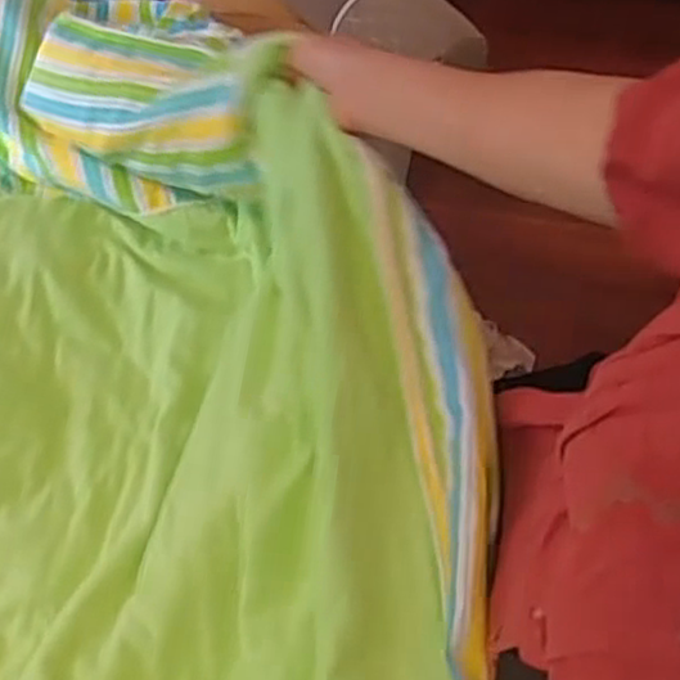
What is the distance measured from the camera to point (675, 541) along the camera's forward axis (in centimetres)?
33.7

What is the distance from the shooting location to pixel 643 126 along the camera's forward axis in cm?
44.5

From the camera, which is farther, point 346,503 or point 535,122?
point 346,503

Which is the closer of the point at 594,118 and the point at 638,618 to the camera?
the point at 638,618

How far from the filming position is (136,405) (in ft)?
2.565

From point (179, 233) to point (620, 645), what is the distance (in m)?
0.590

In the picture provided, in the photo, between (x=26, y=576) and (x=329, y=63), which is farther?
(x=26, y=576)

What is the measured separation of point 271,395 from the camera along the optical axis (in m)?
0.678

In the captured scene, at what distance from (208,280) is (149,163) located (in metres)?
0.117

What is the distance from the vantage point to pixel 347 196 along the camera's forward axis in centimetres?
63.0

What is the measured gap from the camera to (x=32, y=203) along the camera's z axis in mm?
838

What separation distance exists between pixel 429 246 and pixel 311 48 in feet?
0.562

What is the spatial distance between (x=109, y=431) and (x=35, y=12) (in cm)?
44.6

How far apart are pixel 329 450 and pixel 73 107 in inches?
15.76

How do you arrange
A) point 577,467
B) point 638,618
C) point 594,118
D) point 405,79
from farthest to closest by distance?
1. point 405,79
2. point 594,118
3. point 577,467
4. point 638,618

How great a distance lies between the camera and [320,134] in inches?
25.06

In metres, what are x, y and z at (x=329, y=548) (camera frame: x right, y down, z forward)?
(-0.006, 0.128, 0.594)

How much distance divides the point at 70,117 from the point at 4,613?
15.88 inches

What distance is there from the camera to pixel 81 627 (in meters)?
0.700

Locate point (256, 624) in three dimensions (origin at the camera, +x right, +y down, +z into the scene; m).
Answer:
(-0.057, 0.195, 0.671)

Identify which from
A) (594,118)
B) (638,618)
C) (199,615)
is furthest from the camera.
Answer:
(199,615)

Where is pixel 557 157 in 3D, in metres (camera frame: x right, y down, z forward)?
(0.129, -0.108, 0.533)

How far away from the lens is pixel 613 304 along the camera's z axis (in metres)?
1.206
